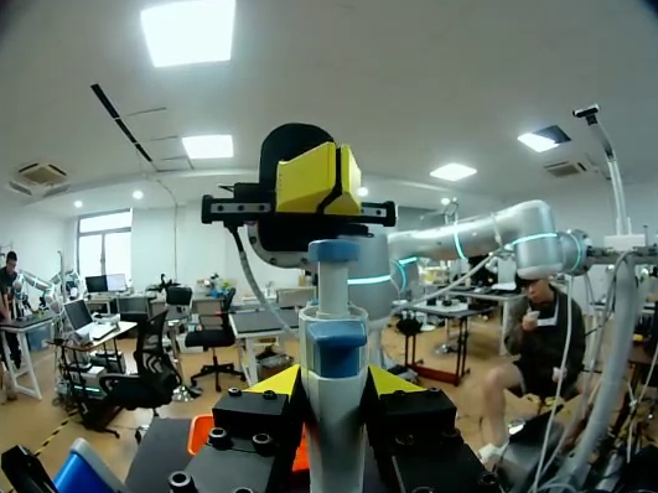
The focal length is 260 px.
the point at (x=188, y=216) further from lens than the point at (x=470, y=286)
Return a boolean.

true

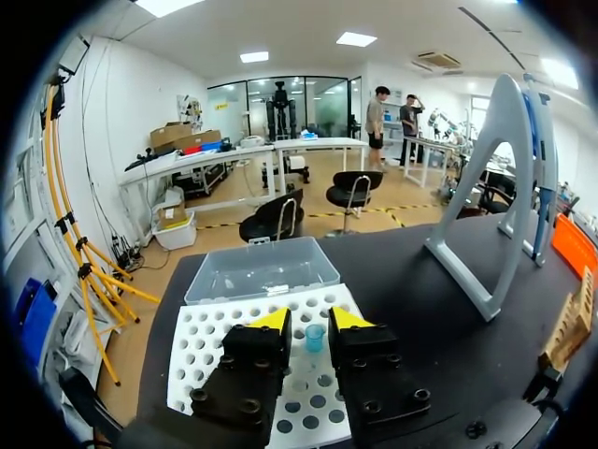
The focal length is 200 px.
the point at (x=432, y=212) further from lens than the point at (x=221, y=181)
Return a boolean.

false

